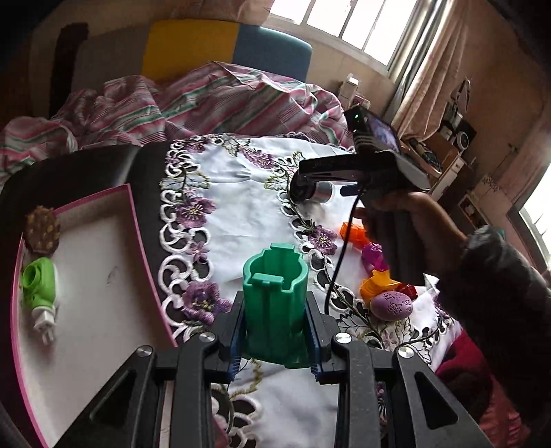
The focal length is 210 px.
What width must the gripper clear to close on the green plastic cup-shaped toy near (276, 308) in centimeters?
Roughly 2.6 centimetres
Compute the depth of the green plastic cup-shaped toy near (276, 308) in camera coordinates. (in centimeters)
Roughly 8.4 centimetres
What's the distance to the pink-rimmed white tray near (110, 312) from the camera position in centimeters?
Roughly 15.3 centimetres
distance from camera to the magenta toy near (372, 254) in centimeters?
Roughly 29.3 centimetres
